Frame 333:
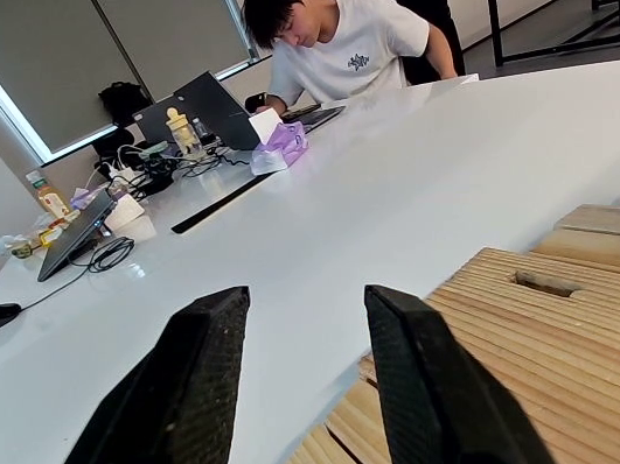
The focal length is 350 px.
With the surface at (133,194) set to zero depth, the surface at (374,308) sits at -0.943 m.
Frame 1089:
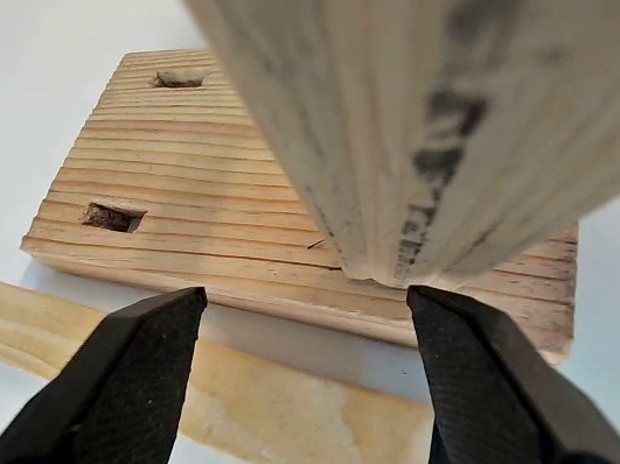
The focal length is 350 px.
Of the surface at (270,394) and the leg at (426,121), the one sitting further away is the surface at (270,394).
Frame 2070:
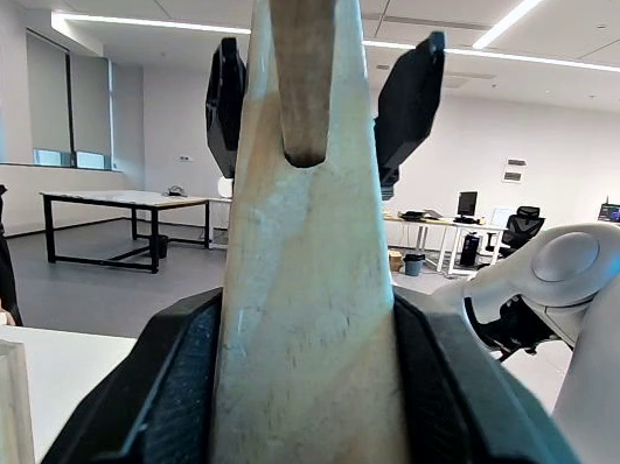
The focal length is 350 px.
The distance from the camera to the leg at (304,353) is 0.072 m.
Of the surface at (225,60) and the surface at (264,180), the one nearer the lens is the surface at (264,180).
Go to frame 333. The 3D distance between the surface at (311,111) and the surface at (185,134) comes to 0.408 m.
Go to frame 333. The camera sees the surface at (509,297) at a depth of 0.214 m.
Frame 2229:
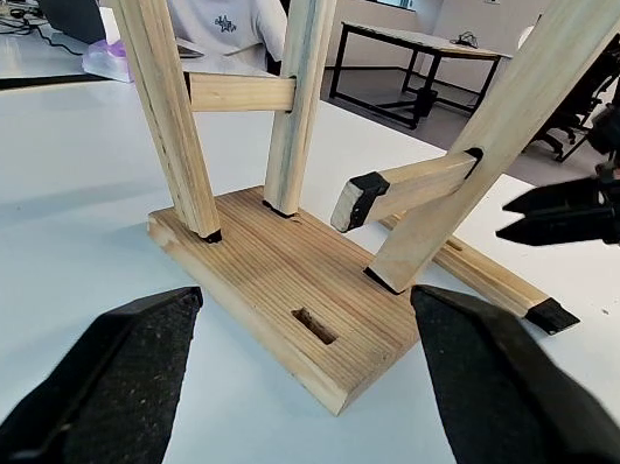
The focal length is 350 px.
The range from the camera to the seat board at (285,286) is 0.270 m.
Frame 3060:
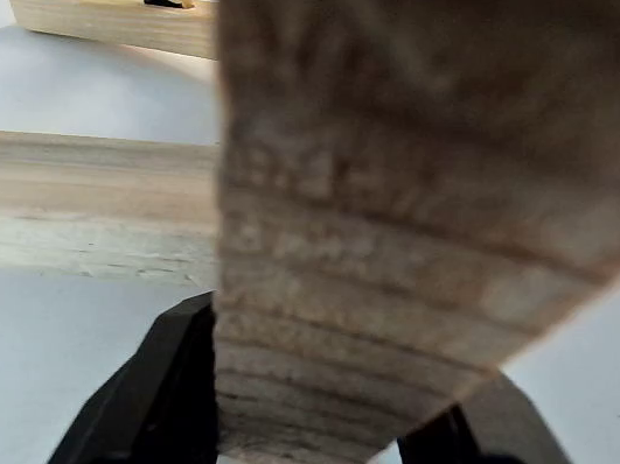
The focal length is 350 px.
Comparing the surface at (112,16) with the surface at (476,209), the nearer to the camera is the surface at (476,209).
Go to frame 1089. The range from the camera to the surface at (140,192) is 0.167 m.
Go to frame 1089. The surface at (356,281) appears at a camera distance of 0.120 m.
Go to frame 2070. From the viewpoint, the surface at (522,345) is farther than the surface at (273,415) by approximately 0.259 m.
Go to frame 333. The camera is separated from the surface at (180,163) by 1.191 m.
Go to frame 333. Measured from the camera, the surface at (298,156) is 0.787 m away.
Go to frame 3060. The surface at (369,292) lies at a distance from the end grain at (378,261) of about 0.005 m.
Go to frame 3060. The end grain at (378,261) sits 0.044 m from the camera.
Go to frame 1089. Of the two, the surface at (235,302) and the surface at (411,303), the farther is the surface at (235,302).
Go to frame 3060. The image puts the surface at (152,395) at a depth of 0.052 m.
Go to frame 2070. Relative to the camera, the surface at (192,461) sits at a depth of 0.058 m.
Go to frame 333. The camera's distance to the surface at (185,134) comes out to 1.162 m.
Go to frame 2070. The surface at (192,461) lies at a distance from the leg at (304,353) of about 0.028 m.
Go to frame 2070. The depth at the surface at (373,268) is 0.080 m.
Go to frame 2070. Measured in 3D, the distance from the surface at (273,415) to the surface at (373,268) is 0.038 m.
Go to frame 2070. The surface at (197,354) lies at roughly 0.064 m from the camera.
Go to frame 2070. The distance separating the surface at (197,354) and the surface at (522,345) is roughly 0.349 m.
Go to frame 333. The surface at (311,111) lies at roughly 1.154 m from the camera.
